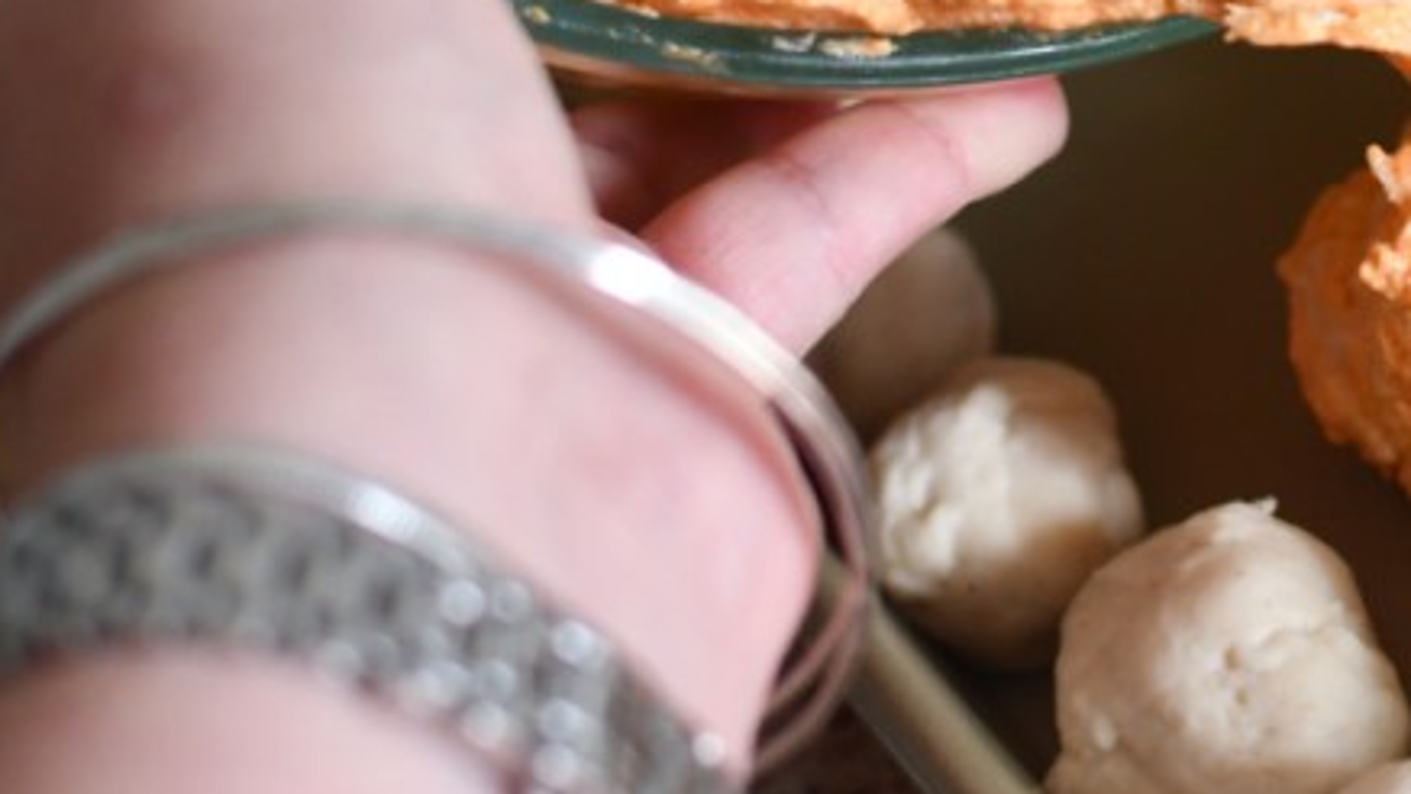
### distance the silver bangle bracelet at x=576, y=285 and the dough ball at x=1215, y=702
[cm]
10.2 centimetres.

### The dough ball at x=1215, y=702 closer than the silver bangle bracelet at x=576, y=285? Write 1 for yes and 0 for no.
0

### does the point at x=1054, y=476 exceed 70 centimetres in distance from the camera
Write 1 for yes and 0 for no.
0

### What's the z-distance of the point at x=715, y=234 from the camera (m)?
0.423 metres.

